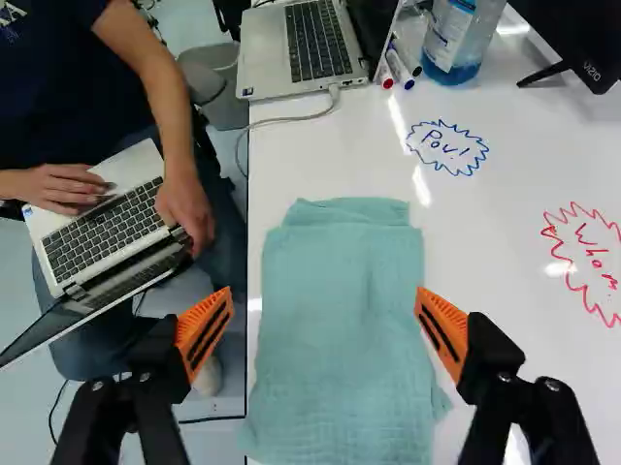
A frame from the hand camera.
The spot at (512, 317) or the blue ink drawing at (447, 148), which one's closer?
The spot at (512, 317).
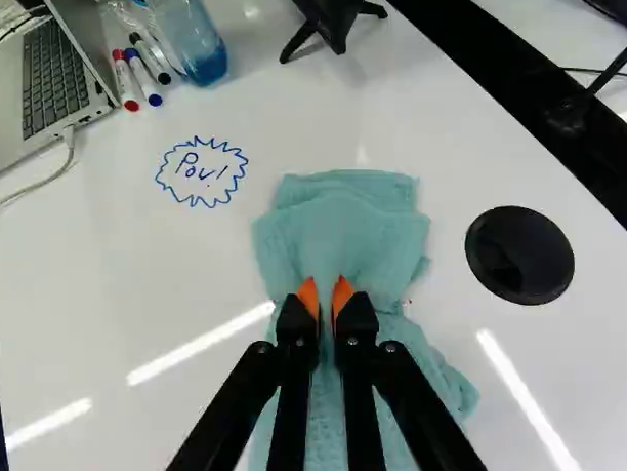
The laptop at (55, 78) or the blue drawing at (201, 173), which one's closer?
The blue drawing.
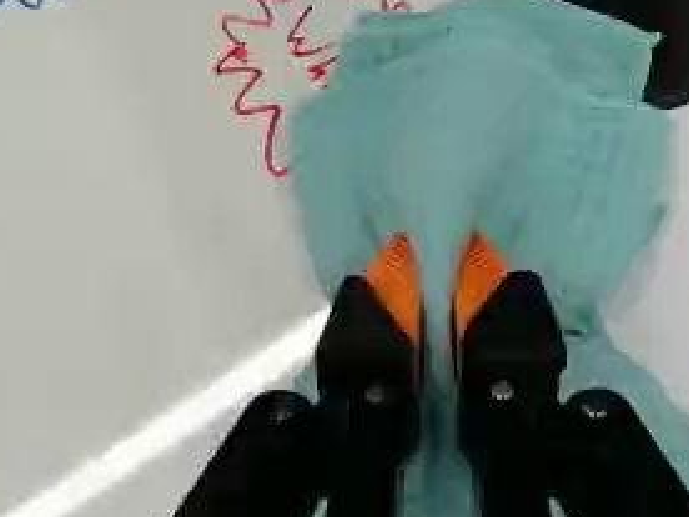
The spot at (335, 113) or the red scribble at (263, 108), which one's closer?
The spot at (335, 113).
